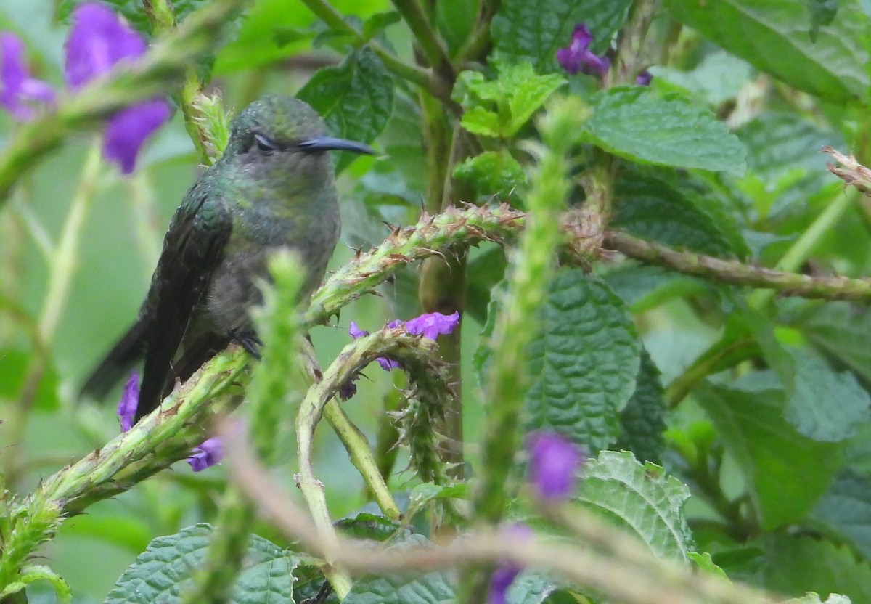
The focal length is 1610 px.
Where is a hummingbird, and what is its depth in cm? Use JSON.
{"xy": [232, 246], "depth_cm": 40.6}
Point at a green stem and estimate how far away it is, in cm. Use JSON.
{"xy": [807, 242], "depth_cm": 39.0}
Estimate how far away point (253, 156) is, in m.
0.416
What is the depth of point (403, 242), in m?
0.305
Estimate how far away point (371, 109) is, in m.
0.358
